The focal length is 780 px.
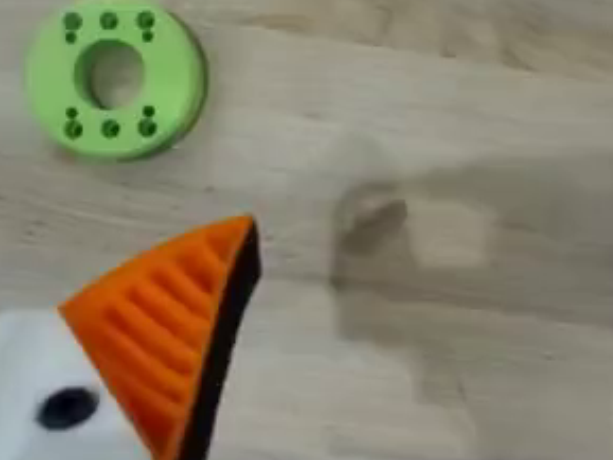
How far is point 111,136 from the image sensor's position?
434 millimetres

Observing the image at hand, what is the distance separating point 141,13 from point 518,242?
0.239 m

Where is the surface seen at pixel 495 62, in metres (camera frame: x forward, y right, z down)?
(0.424, 0.106, -0.095)

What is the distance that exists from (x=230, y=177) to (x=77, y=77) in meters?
0.094

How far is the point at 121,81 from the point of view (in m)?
0.445

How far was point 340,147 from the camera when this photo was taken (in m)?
0.435

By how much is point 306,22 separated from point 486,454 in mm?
263

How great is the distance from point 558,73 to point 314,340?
20.3 centimetres

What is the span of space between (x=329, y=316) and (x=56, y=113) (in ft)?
0.593

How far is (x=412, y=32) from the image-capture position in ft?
1.409

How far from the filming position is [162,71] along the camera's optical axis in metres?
0.424

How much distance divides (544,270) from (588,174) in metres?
0.060

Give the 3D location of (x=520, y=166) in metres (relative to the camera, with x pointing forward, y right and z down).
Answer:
(0.423, 0.120, -0.036)

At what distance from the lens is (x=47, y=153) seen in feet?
1.490

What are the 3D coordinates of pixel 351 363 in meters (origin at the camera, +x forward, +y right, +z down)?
(0.437, 0.026, 0.074)

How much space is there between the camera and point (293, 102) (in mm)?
438

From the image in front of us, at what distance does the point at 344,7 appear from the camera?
43.4 cm

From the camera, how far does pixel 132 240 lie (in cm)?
44.9
